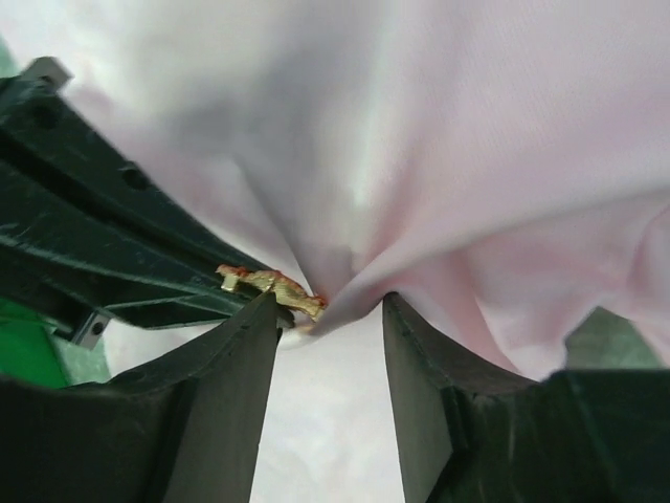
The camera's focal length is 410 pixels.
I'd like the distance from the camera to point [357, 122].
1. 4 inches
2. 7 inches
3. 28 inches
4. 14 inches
2.
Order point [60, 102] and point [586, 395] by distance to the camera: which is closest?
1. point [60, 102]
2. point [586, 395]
2.
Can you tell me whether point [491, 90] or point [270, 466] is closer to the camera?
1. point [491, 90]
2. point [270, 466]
1.
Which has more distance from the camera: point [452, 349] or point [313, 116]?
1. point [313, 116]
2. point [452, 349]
1.
